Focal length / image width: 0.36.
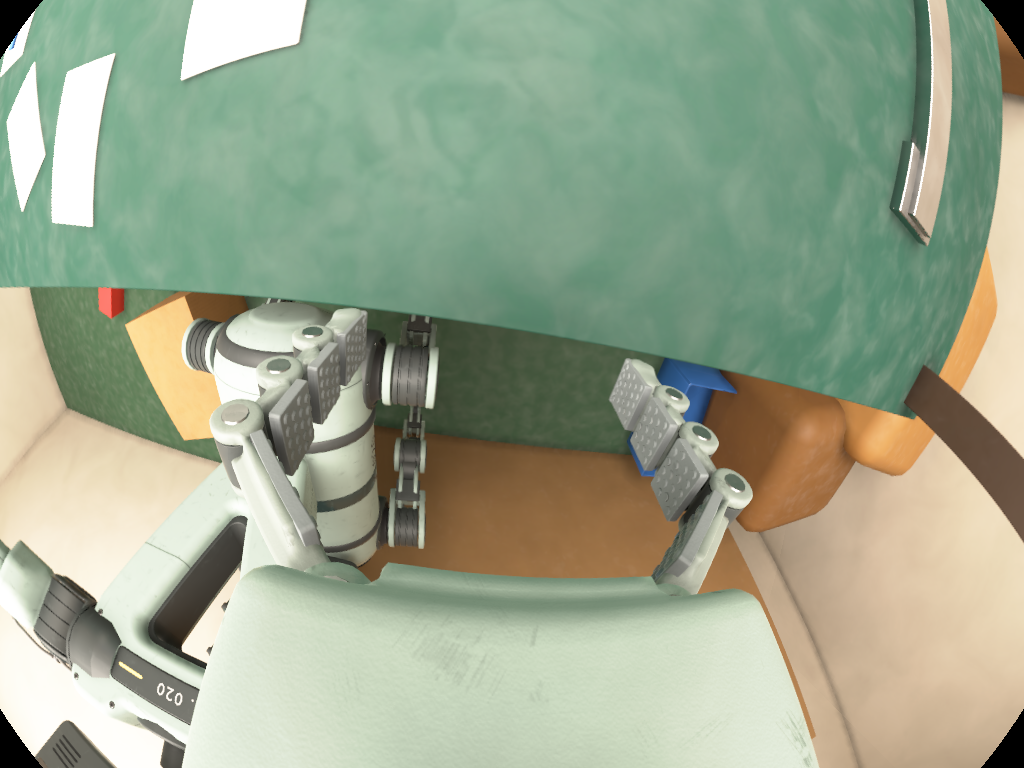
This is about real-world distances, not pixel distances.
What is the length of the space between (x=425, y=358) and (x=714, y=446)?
436 mm

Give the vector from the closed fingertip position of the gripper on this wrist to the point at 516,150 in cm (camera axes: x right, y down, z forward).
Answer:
(0.9, -10.7, 0.8)

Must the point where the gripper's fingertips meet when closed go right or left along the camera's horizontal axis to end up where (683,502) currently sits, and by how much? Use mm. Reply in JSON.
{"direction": "right", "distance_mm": 59}

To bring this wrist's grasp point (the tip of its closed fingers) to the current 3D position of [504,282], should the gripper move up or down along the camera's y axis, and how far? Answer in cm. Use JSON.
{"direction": "up", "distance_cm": 4.6}

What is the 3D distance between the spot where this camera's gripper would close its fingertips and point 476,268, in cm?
6.8

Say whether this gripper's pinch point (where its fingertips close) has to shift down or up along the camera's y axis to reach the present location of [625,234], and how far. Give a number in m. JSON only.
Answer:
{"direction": "up", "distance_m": 0.072}

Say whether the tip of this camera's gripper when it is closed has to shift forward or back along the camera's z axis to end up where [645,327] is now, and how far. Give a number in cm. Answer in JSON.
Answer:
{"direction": "forward", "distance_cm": 6.5}

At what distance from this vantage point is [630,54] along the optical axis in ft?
0.42

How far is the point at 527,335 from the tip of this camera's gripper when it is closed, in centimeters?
92.4

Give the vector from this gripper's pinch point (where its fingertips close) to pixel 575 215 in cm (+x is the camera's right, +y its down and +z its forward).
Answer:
(4.0, -7.9, 2.7)

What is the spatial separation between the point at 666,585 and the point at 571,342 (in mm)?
1045

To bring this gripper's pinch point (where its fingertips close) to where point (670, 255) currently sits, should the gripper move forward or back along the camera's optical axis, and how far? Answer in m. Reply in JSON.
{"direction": "forward", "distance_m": 0.040}

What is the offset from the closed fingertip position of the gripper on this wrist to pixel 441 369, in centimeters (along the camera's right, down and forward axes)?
(-20.9, -3.5, 95.6)

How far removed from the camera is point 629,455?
53.10 inches

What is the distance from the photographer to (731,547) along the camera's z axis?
3.299 ft

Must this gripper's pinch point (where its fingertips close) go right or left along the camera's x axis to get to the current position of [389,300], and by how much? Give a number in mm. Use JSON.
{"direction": "left", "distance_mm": 63}

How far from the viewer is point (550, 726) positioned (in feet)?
0.09

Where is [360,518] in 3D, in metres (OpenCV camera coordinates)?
(-0.266, 0.236, 0.574)

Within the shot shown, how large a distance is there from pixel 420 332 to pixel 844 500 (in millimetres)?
1827

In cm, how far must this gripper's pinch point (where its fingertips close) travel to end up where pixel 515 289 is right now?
6.5
